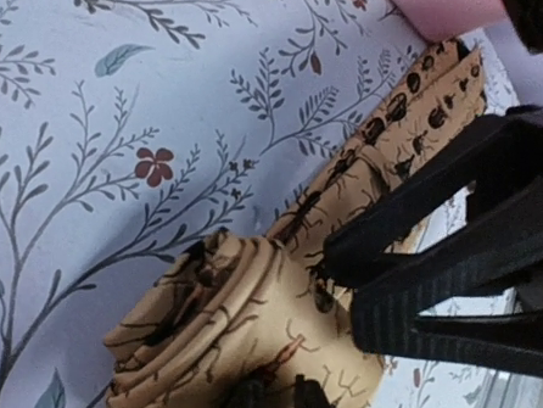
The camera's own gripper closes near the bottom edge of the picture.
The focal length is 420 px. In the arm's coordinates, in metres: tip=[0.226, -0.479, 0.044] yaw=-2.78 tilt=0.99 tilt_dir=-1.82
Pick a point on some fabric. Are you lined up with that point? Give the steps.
Fabric: pixel (241, 307)
Where the gripper would land if it went straight down: (199, 376)
Offset right in the picture ≈ -0.013 m, ignoring height (the point only appears right of the landing spot because of the viewpoint)
Offset up in the picture ≈ 0.022 m
Picture right, in the arm's axes = (cos(yaw), sin(yaw)) = (cos(-2.78), sin(-2.78)) = (-0.935, -0.354)
Picture up, in the arm's axes = (-sin(yaw), cos(yaw)) = (0.354, -0.935)
Move = offset right · picture right + offset up · picture up = -0.013 · (-0.935, -0.354) + 0.022 · (0.354, -0.935) = (0.020, -0.016) m
Goal = tip + move = (0.226, -0.479) + (0.020, -0.016) = (0.246, -0.495) m
Length of the move = √(0.020² + (-0.016)²) = 0.026 m
Lined up (within 0.02 m)? 0.026 ≥ 0.02, so no
